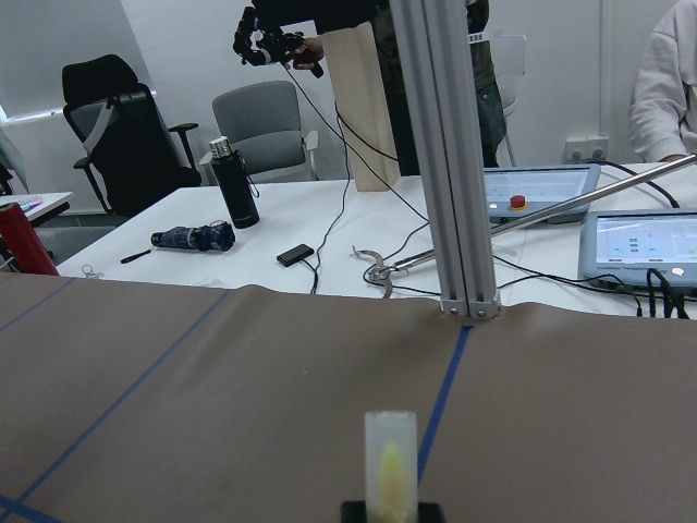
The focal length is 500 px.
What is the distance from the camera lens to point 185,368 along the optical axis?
2.175 feet

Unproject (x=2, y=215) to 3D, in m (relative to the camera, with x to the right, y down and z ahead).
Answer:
(-0.765, -0.098, 1.107)

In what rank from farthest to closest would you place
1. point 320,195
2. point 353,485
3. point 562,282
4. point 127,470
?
point 320,195
point 562,282
point 127,470
point 353,485

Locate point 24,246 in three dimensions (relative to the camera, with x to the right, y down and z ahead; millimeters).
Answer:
(-741, -29, 1146)

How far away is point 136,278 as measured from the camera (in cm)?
118.1

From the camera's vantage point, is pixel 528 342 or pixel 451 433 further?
pixel 528 342

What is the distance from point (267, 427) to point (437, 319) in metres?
0.241

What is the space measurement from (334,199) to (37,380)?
31.57 inches

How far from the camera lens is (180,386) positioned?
2.079 feet

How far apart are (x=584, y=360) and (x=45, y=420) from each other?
0.647m

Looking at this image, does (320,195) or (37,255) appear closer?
(37,255)

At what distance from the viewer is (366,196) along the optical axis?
1295mm

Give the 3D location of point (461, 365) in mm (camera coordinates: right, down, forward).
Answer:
(124, 117, 553)

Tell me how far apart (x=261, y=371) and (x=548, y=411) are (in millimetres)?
331

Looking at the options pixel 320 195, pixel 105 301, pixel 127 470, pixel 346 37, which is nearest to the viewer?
pixel 127 470

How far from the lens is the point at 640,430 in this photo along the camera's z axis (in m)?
0.436

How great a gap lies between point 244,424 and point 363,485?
0.532ft

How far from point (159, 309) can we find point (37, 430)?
24.7 cm

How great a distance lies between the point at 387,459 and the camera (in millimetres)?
162

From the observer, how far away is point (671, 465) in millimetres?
402

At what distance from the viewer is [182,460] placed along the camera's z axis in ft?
1.729

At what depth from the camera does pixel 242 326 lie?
71.9cm

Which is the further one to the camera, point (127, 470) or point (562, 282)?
point (562, 282)
